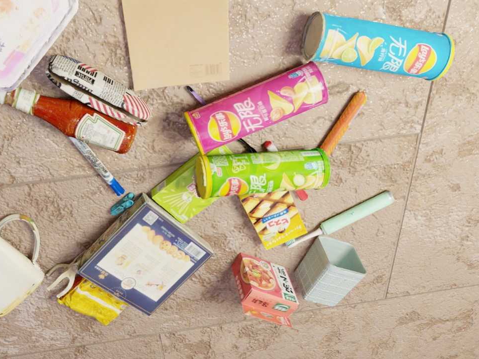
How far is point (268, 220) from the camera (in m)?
0.837
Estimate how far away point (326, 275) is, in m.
0.876
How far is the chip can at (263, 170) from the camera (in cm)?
75.0
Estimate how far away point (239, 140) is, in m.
0.747
